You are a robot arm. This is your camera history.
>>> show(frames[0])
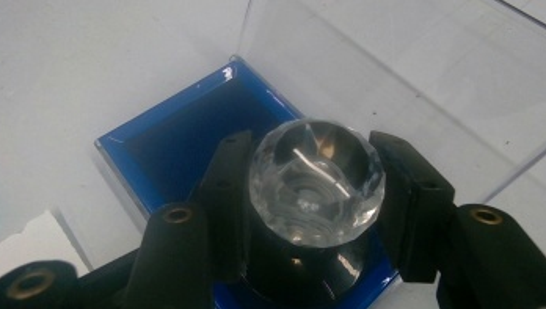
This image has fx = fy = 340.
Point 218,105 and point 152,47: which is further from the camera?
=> point 152,47
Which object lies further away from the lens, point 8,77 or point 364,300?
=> point 8,77
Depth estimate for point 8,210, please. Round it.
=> ~16 cm
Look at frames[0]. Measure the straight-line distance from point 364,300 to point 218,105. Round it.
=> ~11 cm
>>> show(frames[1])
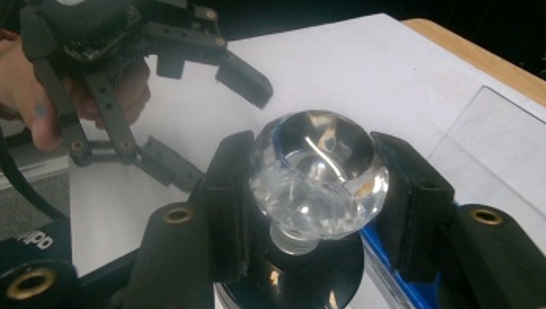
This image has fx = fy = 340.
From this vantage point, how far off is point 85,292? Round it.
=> ~6 cm
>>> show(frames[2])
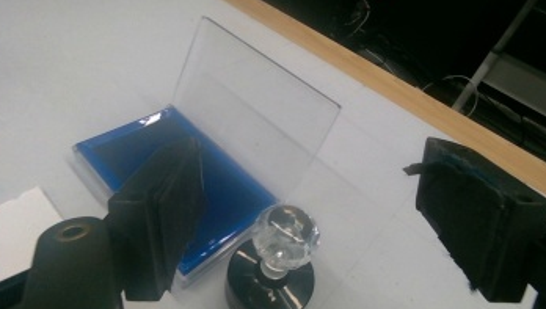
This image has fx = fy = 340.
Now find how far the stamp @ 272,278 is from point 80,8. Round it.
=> ~41 cm
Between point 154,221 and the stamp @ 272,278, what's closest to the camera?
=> point 154,221
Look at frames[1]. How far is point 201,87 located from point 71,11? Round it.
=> ~24 cm
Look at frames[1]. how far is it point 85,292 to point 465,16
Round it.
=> ~155 cm
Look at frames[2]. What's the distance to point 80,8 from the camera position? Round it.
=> ~42 cm
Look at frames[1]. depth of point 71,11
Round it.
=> ~16 cm
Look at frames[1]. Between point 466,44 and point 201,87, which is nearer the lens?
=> point 201,87
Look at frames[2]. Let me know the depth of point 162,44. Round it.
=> ~40 cm
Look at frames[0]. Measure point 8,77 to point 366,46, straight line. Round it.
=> ~22 cm
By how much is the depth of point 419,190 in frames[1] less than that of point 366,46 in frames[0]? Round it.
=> 14 cm
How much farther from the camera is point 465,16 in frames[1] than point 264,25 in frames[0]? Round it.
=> 106 cm
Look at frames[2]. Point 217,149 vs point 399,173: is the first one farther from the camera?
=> no
